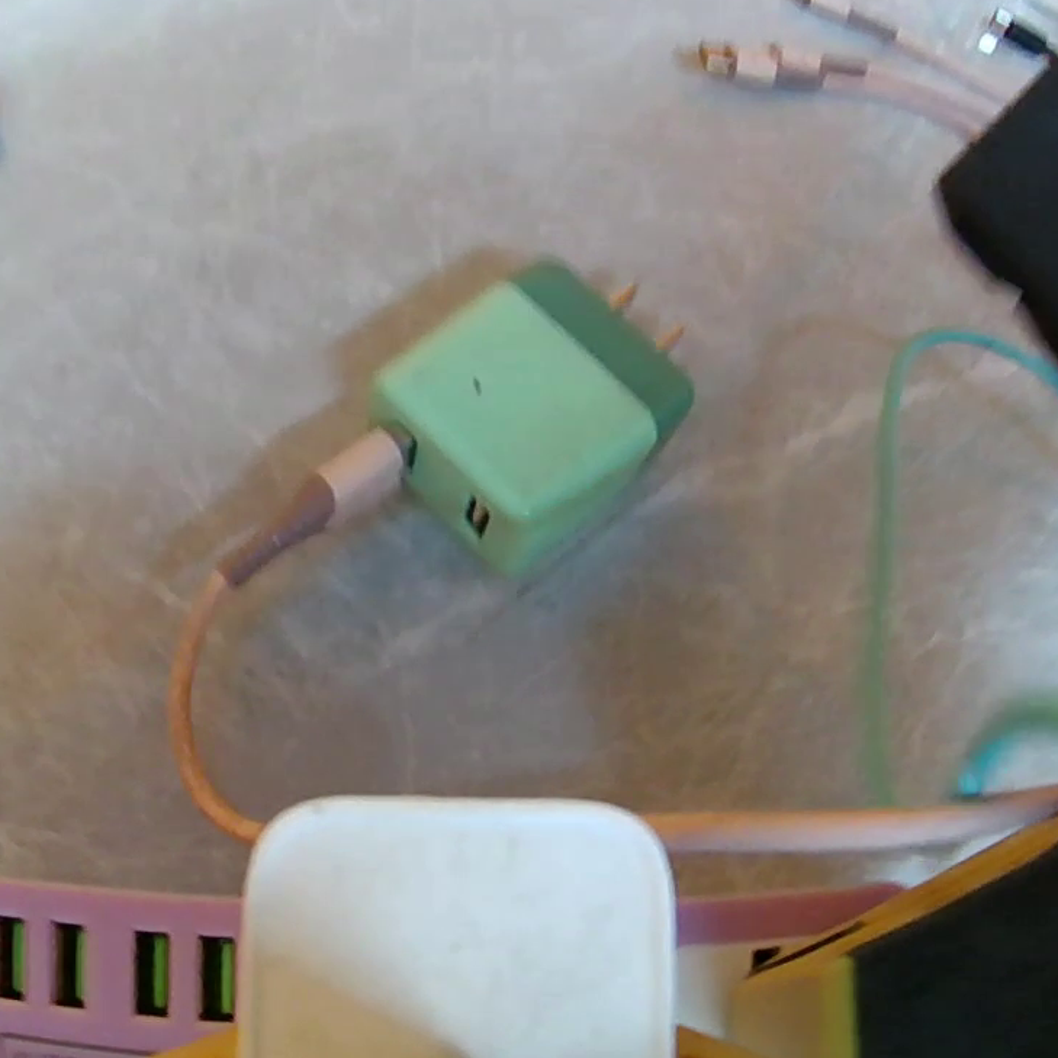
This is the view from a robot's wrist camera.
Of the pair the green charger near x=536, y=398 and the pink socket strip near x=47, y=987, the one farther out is the green charger.
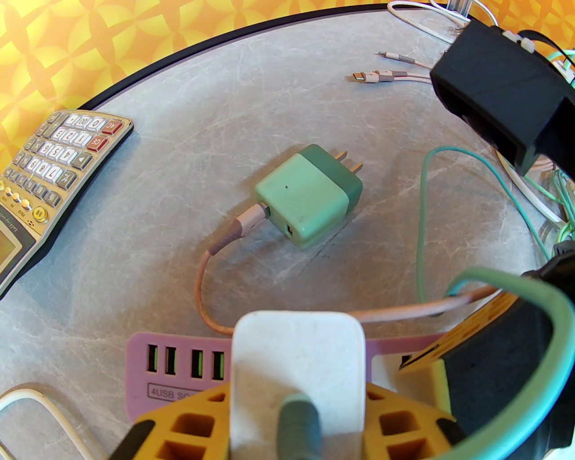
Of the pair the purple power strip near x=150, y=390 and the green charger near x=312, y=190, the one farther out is the green charger.
